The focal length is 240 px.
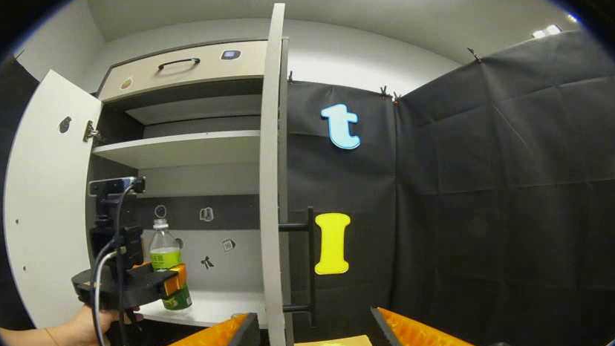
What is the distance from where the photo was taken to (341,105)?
1276 millimetres

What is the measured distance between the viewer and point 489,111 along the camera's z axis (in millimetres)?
713

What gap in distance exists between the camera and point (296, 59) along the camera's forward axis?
67.52 inches

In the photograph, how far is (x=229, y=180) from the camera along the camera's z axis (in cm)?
76.2

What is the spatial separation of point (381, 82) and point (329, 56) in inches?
26.51

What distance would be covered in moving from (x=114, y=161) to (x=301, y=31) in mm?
2188

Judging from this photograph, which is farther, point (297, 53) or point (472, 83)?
point (297, 53)

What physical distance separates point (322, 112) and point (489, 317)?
4.327 feet

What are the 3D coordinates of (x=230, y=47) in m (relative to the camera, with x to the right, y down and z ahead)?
(-0.203, -0.397, 0.542)

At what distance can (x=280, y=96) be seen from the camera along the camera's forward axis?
0.492m

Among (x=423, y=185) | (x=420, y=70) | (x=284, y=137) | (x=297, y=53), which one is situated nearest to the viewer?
(x=284, y=137)

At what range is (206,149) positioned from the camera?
0.583 meters

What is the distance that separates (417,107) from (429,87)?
0.469ft

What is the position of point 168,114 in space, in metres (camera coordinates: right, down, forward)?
(-0.458, -0.238, 0.680)

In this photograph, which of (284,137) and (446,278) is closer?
(284,137)

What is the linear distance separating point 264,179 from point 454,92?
3.561 feet

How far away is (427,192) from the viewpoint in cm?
99.5

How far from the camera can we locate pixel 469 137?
0.806 metres

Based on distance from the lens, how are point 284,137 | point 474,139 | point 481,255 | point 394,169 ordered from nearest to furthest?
point 284,137
point 481,255
point 474,139
point 394,169

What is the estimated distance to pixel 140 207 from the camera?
671 mm

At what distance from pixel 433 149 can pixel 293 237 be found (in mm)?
818

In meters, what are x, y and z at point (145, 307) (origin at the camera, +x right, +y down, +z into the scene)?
(-0.411, 0.355, 0.398)

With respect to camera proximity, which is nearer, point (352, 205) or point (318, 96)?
point (352, 205)
